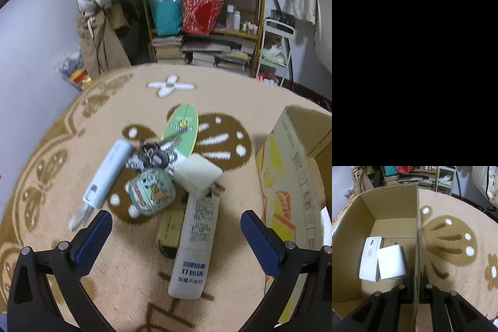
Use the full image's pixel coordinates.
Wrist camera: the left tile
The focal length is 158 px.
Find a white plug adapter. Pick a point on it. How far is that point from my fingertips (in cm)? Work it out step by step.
Where the fingertips would meet: pixel (176, 208), depth ≈ 13.1 cm
White plug adapter: pixel (198, 176), depth ≈ 19.2 cm
Ahead = object depth - fingertip depth = 19.2 - 13.1 = 6.1 cm
Right of the fingertips ≈ 2.6 cm
Down from the fingertips ≈ -2.4 cm
Straight-line distance = √(ahead² + right² + down²) = √(6.1² + 2.6² + (-2.4)²) = 7.1 cm
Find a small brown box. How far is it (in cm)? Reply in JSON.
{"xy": [169, 230], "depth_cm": 19.1}
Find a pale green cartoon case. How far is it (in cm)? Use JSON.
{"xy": [151, 192], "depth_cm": 19.2}
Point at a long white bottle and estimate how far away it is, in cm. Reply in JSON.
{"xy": [195, 245], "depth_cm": 16.9}
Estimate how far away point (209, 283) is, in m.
0.154
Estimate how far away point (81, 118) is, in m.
0.322
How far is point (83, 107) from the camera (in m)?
0.353
